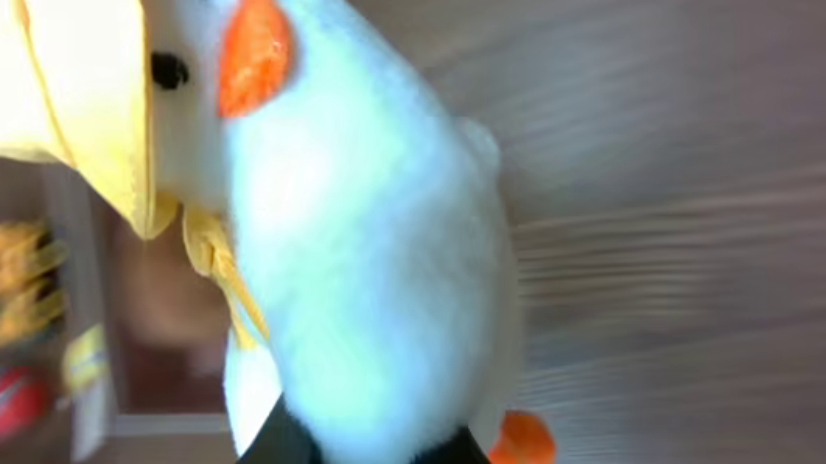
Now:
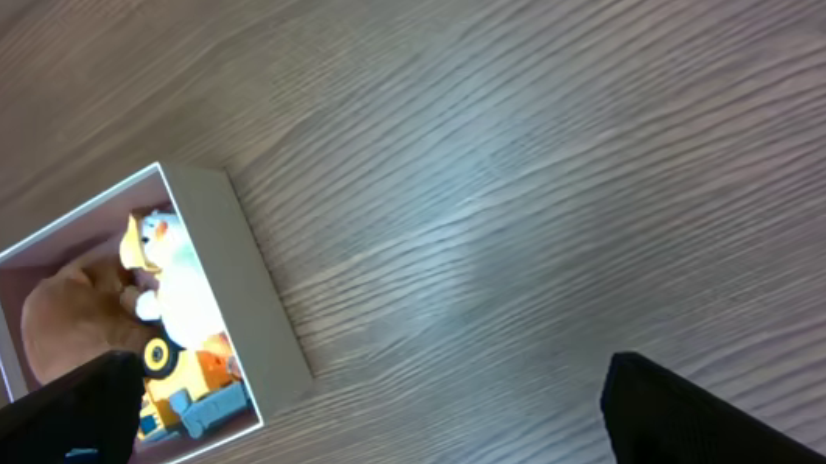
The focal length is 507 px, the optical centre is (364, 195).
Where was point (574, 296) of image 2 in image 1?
[797, 343]
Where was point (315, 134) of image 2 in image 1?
[473, 50]
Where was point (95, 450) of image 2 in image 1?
on the gripper
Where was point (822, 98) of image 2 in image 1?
out of view
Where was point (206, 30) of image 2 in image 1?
out of view
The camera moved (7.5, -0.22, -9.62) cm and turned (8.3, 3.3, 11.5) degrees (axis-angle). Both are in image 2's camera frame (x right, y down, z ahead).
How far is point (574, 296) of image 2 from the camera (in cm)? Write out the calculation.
Match in image 1: (797, 343)
Lens distortion: small
Without the rotation = (797, 343) rotated by (-8.3, -3.3, -11.5) degrees = (792, 329)
Disparity in x = 792 − 574 = 218 px
Pixels from centre = 792 − 364 = 428 px
Depth = (focal length × move right − pixels from centre × move ahead) ÷ disparity = (507 × 7.5 − 428 × (-9.62)) ÷ 218 = (3802.5 − (-4117.36)) ÷ 218 = 7919.86 ÷ 218 = 36.3 cm
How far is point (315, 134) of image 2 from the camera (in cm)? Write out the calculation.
Match in image 1: (473, 50)
Lens distortion: small
Without the rotation = (473, 50) rotated by (-8.3, -3.3, -11.5) degrees = (417, 112)
Disparity in x = 417 − 315 = 102 px
Pixels from centre = 417 − 364 = 53 px
Depth = (focal length × move right − pixels from centre × move ahead) ÷ disparity = (507 × 7.5 − 53 × (-9.62)) ÷ 102 = (3802.5 − (-509.86)) ÷ 102 = 4312.36 ÷ 102 = 42.3 cm
